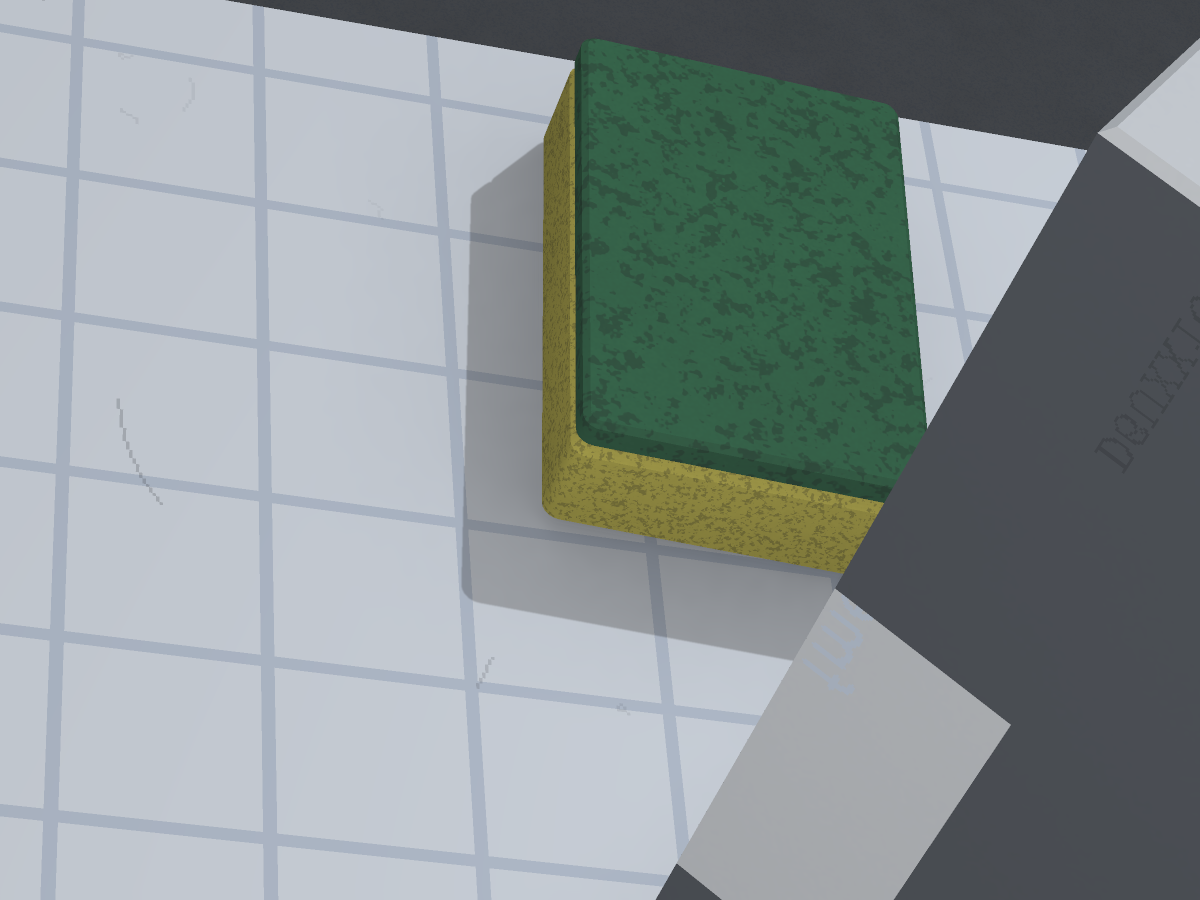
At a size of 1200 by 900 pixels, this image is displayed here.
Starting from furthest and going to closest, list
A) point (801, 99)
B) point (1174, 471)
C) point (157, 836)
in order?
point (801, 99) > point (157, 836) > point (1174, 471)

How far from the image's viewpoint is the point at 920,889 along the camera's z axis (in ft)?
0.93

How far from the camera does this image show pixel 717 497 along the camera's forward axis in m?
0.56

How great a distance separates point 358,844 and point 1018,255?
0.20 meters

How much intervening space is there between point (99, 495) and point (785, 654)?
114 mm

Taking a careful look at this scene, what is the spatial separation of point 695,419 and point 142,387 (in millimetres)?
90

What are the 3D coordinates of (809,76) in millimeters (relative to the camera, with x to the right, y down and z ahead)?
(101, -179, 1644)

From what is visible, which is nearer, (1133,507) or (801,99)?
(1133,507)

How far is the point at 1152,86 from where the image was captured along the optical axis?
237 mm

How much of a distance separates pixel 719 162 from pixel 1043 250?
354 mm

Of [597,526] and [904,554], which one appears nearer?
[904,554]

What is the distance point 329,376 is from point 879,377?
0.09m

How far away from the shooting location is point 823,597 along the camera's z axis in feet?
1.87

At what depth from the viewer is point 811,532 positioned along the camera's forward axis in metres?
0.56

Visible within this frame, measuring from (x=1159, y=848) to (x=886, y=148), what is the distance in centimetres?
35.4

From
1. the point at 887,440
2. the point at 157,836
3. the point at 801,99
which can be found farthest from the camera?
the point at 801,99

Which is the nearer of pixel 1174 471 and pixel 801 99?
pixel 1174 471

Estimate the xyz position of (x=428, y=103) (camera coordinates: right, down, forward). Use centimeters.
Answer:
(-3.1, -6.3, 61.8)

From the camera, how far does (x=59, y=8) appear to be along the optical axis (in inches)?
23.83

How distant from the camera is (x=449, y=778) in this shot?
52.3 centimetres

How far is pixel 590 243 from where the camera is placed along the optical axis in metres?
0.57

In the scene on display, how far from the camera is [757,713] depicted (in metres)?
0.55

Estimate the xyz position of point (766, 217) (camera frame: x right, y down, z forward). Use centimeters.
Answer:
(2.9, -4.0, 58.6)
